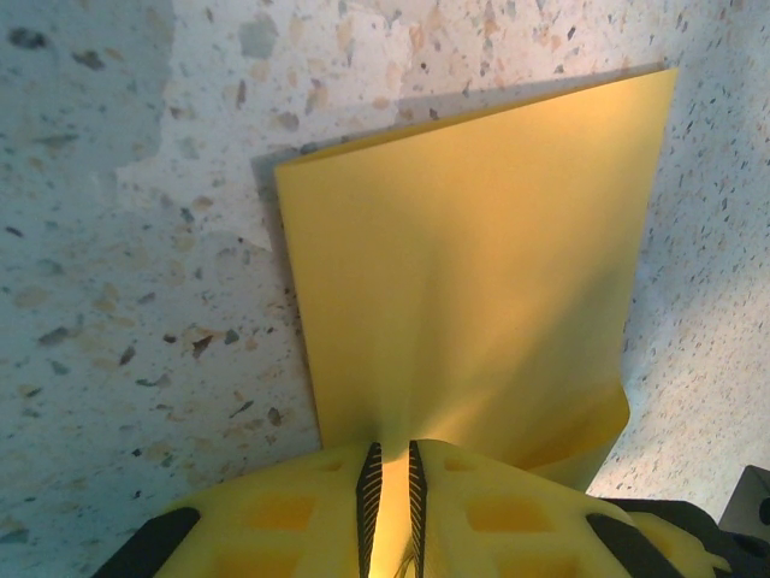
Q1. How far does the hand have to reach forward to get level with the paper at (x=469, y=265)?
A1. I'd say 13 mm.

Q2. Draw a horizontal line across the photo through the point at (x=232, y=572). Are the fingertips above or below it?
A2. In the photo, the fingertips are above the point at (x=232, y=572).

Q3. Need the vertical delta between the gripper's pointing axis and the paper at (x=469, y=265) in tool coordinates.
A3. 37 mm up.

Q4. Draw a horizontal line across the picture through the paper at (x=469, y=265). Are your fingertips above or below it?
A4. The fingertips appear below the paper at (x=469, y=265) in the picture.

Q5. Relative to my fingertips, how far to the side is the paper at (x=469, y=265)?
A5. 14 mm right.

